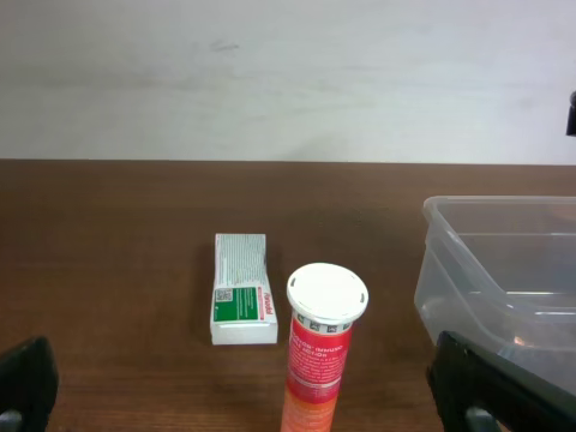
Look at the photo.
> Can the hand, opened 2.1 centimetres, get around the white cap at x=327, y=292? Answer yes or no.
no
